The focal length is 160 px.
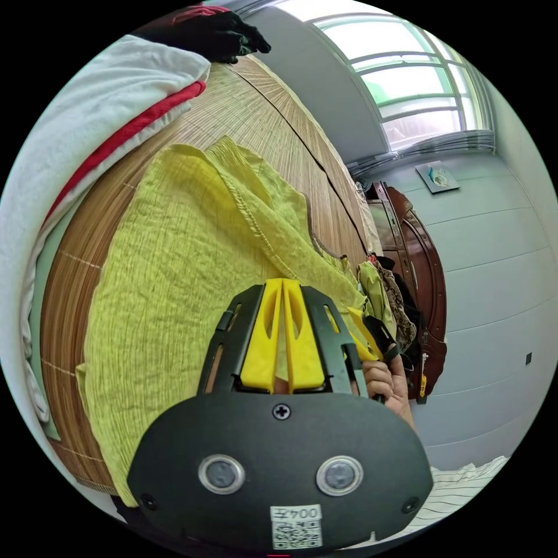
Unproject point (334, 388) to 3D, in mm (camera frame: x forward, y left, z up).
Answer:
(57, -22, -42)

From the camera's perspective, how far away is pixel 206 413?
0.140ft

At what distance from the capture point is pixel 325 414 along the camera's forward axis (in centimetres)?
4.4

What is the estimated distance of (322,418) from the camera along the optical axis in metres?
0.043

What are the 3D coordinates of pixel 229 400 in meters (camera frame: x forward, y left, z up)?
(0.048, 0.018, -0.041)

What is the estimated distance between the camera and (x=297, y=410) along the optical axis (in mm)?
46

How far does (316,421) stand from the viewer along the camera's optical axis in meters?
0.042

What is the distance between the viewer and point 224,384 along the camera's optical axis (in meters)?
0.057

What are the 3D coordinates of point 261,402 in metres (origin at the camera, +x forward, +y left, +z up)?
(0.048, 0.007, -0.041)

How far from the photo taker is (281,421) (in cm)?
4.2

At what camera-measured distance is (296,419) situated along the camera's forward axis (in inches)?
1.69

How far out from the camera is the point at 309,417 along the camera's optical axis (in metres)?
0.044
